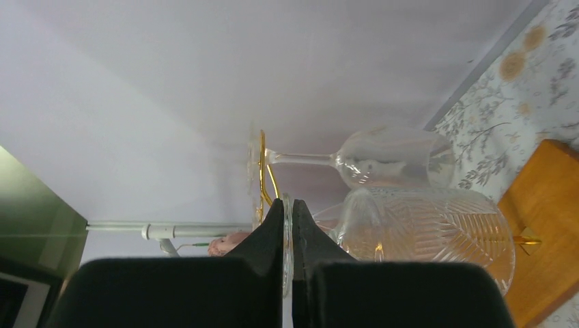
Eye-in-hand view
1. What's the camera's distance to the point at <329, 255> in cm? No need to be exact.
8
2. What depth would a depth sensor at the camera report for the point at <30, 95> in cm? No need to be exact.
53
3. What is the distance between the camera and the point at <511, 173> in cm? No need to be exact.
40
4. does the camera sit more than 30 cm from the point at <394, 85>
(yes/no)
yes
5. If you measured from the camera, would the point at <308, 193> or the point at <244, 25> be closer?
point at <244, 25>
6. What's the depth to the point at <63, 281> in cm? No need to be exact.
221
7. Kindly provide the distance between the point at <308, 193> and the point at <63, 281>. Answer in cm. No need to be exact.
236
